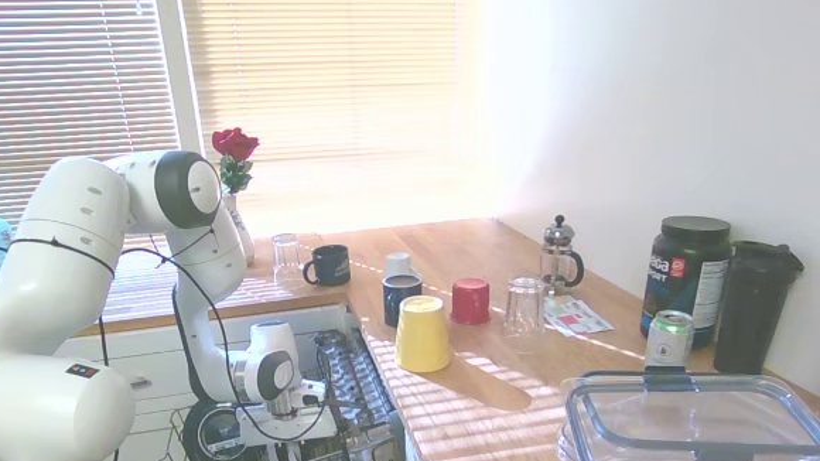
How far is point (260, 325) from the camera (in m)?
1.04
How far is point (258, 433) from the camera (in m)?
1.12
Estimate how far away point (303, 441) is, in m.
1.14
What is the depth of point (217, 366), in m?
0.98
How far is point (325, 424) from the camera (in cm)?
111.6
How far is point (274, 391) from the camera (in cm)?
97.2
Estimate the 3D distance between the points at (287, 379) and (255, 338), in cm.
10.3
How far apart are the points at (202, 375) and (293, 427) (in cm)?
23.5
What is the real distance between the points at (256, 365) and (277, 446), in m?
0.25
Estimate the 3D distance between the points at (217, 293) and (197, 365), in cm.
17.3
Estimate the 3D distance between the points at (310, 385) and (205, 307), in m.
0.31
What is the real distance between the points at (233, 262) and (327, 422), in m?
0.42
